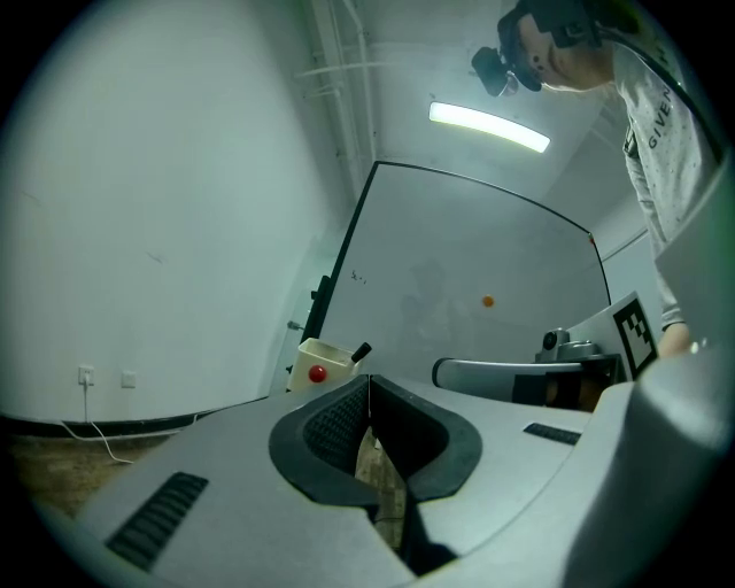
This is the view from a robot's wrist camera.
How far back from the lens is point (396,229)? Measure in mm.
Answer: 596 mm
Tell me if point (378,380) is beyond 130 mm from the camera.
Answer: No
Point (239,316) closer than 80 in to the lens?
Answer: Yes
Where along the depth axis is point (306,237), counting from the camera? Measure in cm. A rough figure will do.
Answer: 232 cm
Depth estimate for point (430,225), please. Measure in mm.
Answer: 597 mm
